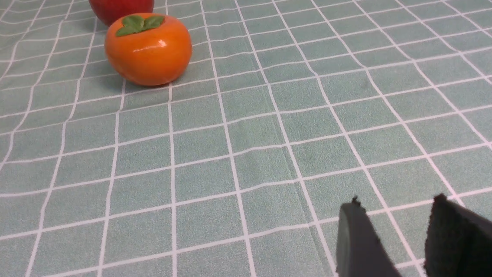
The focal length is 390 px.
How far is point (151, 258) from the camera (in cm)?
25.3
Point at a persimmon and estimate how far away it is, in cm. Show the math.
Pixel: (148, 40)
Edge pixels: (105, 49), (191, 49)
Span in the image = 191 − 105 = 86 px
True span ≈ 8.2 cm
Depth = focal length × true span / span in the image = 390 × 8.2 / 86 = 37.2 cm
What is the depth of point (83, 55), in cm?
47.1
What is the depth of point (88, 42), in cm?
49.7
